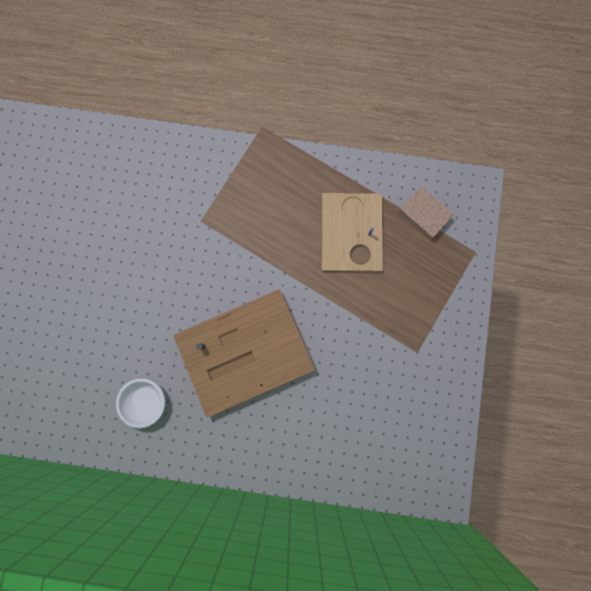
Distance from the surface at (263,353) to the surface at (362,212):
13.0 inches
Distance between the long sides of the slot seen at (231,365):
0.8 inches
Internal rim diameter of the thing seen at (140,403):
3.1 inches
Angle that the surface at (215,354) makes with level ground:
0°
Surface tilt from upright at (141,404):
90°
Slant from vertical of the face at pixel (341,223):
89°
